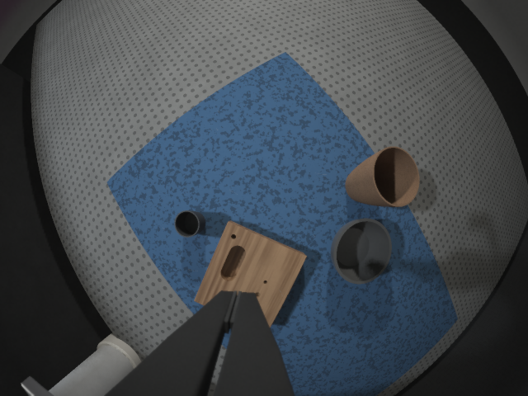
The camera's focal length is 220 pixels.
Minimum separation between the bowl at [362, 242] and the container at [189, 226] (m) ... 0.16 m
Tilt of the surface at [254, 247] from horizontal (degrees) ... 0 degrees
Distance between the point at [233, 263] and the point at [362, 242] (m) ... 0.17 m
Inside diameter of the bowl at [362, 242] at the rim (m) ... 0.07 m
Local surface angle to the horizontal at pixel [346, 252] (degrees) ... 0 degrees
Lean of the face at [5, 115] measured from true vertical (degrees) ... 0 degrees
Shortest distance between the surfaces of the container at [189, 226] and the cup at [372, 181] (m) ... 0.19 m
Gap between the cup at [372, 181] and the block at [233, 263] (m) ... 0.09 m
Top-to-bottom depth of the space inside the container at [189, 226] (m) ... 0.03 m
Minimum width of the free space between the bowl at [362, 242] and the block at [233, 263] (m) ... 0.03 m
